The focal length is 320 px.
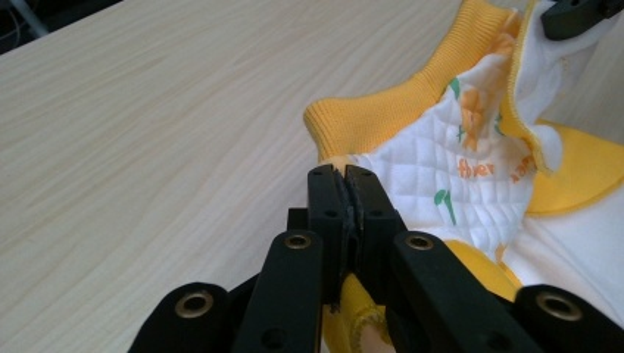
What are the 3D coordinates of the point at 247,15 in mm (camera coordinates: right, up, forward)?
(-64, 160, 316)

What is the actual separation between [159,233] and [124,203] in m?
0.04

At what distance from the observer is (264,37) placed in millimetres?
296

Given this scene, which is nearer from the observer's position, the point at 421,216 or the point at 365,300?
the point at 365,300

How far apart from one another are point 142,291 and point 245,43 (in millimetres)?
222

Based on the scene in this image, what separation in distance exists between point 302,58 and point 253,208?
14.9 cm

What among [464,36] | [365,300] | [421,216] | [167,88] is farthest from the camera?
[167,88]

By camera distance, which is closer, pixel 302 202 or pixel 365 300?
pixel 365 300

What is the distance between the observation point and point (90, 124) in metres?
0.24

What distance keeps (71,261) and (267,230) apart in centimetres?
11.4

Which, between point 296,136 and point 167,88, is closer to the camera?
point 296,136

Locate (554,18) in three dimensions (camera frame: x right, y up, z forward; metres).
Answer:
(0.097, 0.064, 0.127)

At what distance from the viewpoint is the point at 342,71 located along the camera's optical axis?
26.9 cm

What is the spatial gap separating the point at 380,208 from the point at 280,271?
33mm

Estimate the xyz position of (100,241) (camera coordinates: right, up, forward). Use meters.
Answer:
(-0.127, -0.039, 0.190)

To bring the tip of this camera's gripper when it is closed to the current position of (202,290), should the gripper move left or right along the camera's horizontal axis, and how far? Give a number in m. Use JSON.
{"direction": "left", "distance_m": 0.031}

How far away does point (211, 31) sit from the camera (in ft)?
0.99

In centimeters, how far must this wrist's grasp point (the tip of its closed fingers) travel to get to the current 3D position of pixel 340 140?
2.0

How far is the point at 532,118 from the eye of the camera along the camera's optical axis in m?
0.13

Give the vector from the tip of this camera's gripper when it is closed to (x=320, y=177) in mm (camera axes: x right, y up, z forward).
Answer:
(-7, 7, -16)

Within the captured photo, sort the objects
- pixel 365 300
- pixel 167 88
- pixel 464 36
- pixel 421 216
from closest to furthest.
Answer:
pixel 365 300 → pixel 421 216 → pixel 464 36 → pixel 167 88

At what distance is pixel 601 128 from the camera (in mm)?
232

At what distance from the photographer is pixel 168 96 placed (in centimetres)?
25.6

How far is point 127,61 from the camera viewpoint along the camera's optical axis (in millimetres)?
281

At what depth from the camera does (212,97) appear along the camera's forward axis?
0.25 m

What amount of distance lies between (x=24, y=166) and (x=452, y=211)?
273 mm

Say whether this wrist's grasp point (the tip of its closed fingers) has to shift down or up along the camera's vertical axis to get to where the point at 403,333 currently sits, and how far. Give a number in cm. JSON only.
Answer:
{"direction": "down", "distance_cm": 2.5}
